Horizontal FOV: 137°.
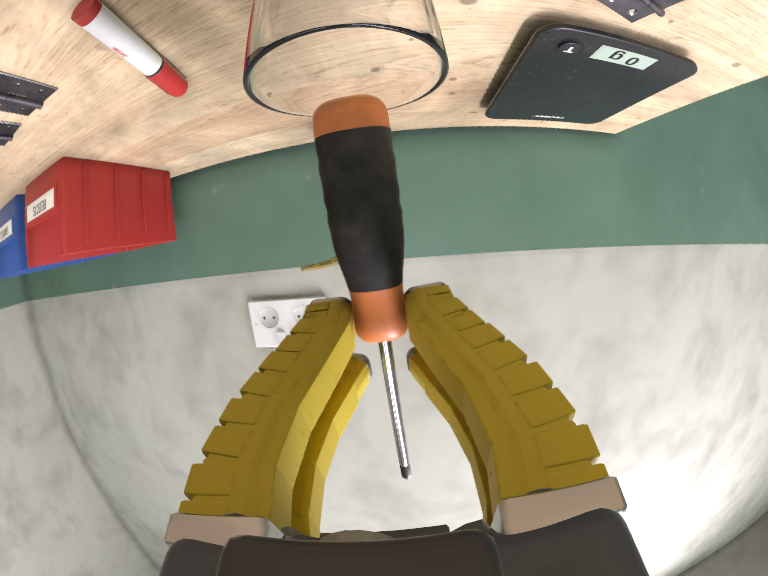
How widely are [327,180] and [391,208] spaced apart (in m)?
0.026

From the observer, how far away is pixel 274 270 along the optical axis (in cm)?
52.6

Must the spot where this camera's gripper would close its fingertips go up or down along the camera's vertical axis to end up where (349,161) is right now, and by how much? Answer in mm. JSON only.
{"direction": "up", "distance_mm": 67}

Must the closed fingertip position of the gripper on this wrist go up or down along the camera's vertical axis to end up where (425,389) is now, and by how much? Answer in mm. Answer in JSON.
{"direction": "down", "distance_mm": 22}

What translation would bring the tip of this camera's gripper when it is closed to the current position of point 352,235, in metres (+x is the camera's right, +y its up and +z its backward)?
(-0.012, 0.042, 0.030)

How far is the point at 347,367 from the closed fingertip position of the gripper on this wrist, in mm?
22

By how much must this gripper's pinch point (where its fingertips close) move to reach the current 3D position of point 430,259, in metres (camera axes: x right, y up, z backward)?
(0.073, 0.067, -0.354)

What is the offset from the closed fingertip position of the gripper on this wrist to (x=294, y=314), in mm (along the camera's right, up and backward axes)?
(-151, -22, -381)

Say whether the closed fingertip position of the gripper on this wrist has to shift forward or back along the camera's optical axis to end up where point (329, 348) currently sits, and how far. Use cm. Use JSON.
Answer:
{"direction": "back", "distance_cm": 3.9}

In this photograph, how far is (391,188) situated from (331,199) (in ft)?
0.073

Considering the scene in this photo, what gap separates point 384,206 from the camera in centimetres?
11.3

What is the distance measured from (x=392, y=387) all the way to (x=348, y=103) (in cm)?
12.4

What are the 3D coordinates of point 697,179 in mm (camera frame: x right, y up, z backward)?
(647, 224, -410)

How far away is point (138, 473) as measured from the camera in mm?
701

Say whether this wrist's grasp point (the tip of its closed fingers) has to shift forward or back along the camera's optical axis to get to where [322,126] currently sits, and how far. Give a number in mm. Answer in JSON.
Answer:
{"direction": "back", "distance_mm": 41}

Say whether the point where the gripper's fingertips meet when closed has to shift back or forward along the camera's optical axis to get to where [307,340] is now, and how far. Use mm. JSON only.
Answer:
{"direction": "back", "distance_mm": 36}

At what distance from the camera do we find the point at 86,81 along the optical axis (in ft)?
0.438

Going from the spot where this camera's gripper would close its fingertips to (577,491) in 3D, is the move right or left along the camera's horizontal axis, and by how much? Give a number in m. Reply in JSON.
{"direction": "right", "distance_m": 0.036}

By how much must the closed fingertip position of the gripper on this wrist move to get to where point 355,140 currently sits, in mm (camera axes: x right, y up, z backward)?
(-10, 74, 41)

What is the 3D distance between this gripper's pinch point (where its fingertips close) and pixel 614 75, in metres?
0.301
